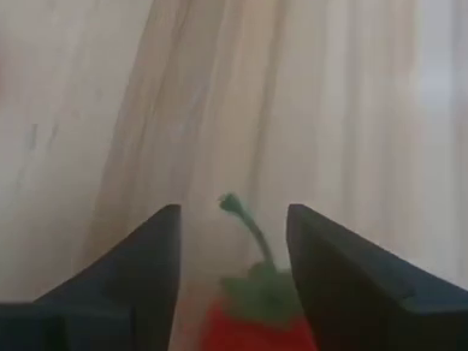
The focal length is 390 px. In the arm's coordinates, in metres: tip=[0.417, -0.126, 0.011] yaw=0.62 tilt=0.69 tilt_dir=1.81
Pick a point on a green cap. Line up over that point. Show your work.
Green cap: pixel (260, 304)
Going straight down, the gripper lands at: (212, 225)
Offset right in the image ≈ 0.013 m
Offset up in the image ≈ -0.025 m
Image right, in the arm's axes = (cos(yaw), sin(yaw)) = (cos(0.62), sin(0.62)) = (0.814, 0.581)
Image up, in the arm's axes = (-sin(yaw), cos(yaw)) = (-0.581, 0.814)
Move = offset right · image right + offset up · image up = 0.013 · (0.814, 0.581) + (-0.025) · (-0.581, 0.814) = (0.025, -0.013) m
Target = tip + move = (0.417, -0.126) + (0.025, -0.013) = (0.442, -0.139) m
Distance to move = √(0.025² + (-0.013)²) = 0.028 m
Lined up to begin with (within 0.02 m)? 0.028 ≥ 0.02, so no
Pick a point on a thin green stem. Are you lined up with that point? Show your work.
Thin green stem: pixel (256, 232)
Going straight down, the gripper lands at: (212, 225)
Offset right in the image ≈ 0.017 m
Offset up in the image ≈ -0.002 m
Image right, in the arm's axes = (cos(yaw), sin(yaw)) = (cos(0.62), sin(0.62)) = (0.814, 0.581)
Image up, in the arm's axes = (-sin(yaw), cos(yaw)) = (-0.581, 0.814)
Move = offset right · image right + offset up · image up = 0.017 · (0.814, 0.581) + (-0.002) · (-0.581, 0.814) = (0.015, 0.008) m
Target = tip + move = (0.417, -0.126) + (0.015, 0.008) = (0.432, -0.118) m
Distance to move = √(0.015² + 0.008²) = 0.017 m
Lined up (within 0.02 m)? 0.017 < 0.02, so yes
